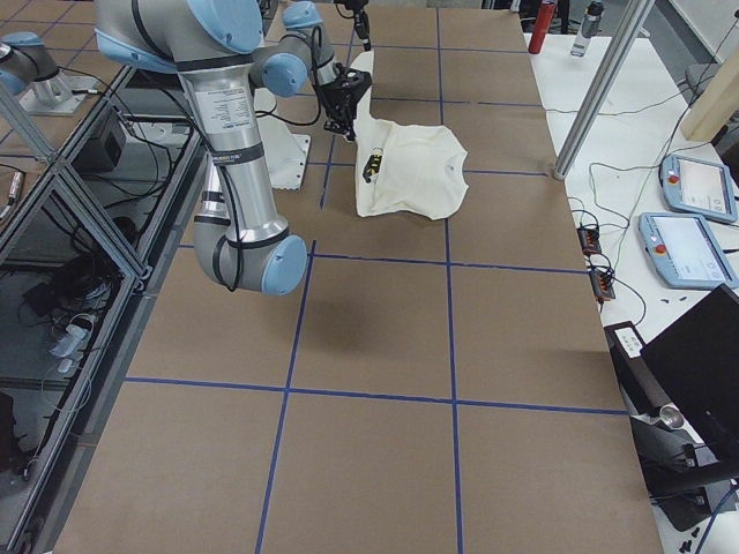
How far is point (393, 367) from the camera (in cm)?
105.7
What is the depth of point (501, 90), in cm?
175.8
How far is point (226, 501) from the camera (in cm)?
88.8
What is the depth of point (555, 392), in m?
1.020
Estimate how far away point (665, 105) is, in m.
1.867
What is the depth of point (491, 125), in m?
1.623
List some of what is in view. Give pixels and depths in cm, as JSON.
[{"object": "clear water bottle", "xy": [589, 24], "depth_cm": 197.0}, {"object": "red bottle", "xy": [543, 21], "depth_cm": 197.3}, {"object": "aluminium frame post", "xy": [602, 95], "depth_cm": 116.4}, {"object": "black monitor stand", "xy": [680, 388], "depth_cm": 92.5}, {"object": "wooden beam", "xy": [717, 103], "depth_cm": 158.2}]
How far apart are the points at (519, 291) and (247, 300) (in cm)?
74.9
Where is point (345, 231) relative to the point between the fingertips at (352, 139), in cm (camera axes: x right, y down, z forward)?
-2.9, 22.2, 20.0
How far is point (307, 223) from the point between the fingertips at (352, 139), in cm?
32.7
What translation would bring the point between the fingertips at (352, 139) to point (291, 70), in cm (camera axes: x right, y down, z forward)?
-10.2, -2.9, -31.5
